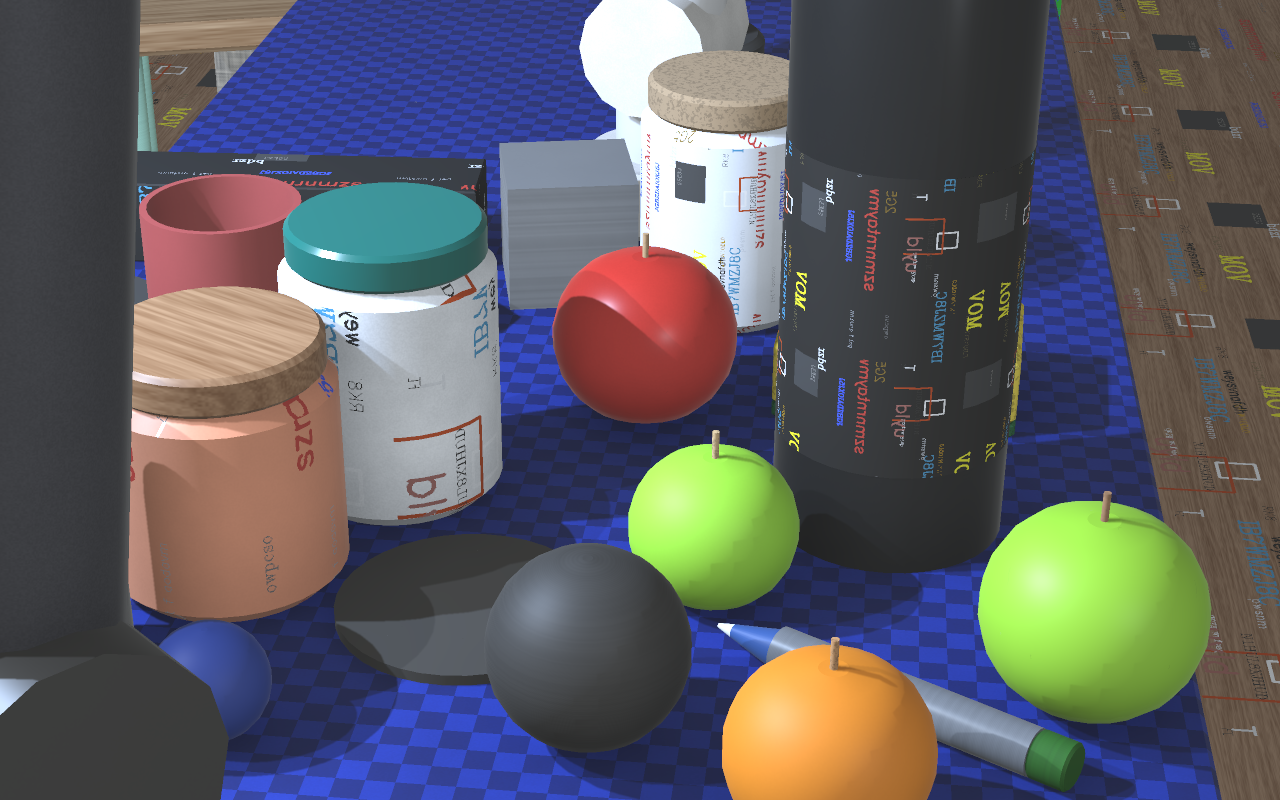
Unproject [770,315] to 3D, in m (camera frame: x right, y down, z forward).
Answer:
(0.059, -0.038, 0.974)

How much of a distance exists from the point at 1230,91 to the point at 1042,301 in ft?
7.734

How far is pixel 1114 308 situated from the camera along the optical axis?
39.58 inches

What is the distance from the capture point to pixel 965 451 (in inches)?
30.73

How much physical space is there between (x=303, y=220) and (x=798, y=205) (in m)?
0.186

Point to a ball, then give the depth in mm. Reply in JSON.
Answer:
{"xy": [588, 647], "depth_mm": 660}

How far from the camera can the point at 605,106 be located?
1248 mm

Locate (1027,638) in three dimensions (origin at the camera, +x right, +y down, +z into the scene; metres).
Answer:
(0.123, 0.076, 0.686)

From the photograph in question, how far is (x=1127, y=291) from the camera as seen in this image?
258.1 cm

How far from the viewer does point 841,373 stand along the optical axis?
30.21 inches

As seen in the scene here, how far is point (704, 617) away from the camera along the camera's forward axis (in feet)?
2.526

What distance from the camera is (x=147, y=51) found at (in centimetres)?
198.4

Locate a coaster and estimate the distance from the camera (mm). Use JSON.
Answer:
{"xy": [429, 605], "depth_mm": 768}

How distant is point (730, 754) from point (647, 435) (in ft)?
0.883

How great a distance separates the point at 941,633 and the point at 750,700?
0.472ft

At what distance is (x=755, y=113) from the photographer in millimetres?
929

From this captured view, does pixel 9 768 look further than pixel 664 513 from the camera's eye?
No

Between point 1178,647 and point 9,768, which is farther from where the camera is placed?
point 1178,647

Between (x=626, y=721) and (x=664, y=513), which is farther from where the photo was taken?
(x=664, y=513)
